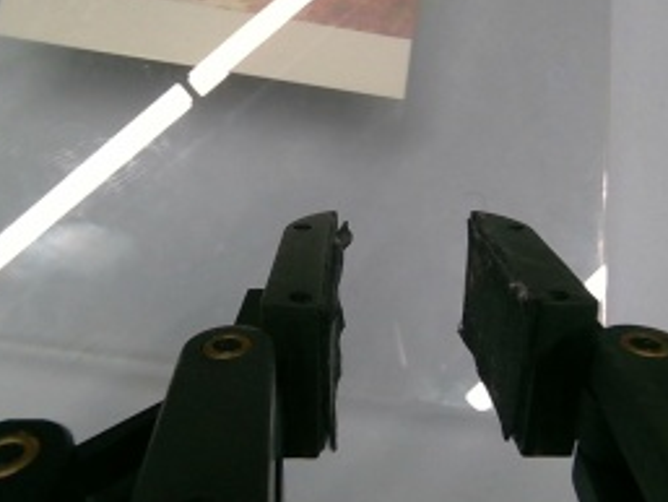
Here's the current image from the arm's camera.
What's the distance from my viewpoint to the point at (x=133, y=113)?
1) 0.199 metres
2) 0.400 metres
1
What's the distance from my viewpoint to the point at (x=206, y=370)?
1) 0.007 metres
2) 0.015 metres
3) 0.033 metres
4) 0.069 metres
4
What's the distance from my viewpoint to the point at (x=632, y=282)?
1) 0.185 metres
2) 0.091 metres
1
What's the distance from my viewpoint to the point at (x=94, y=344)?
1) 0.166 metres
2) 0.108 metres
1
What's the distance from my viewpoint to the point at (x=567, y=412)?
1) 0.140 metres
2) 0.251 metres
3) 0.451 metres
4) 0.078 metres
4
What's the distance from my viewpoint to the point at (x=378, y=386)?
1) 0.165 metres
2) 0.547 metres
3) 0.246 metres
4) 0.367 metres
1
